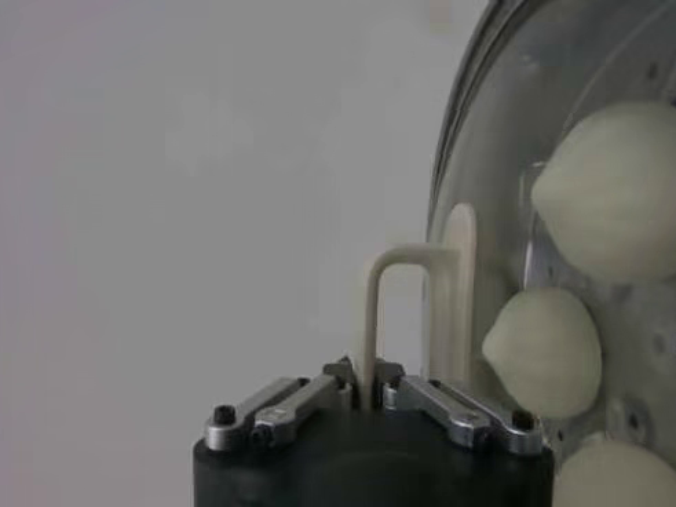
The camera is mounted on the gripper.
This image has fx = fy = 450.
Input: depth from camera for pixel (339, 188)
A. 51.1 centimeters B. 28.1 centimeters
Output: A
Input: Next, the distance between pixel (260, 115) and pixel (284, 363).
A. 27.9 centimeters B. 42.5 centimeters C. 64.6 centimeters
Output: A
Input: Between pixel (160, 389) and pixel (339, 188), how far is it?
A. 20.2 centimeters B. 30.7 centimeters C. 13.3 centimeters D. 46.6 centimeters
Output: B
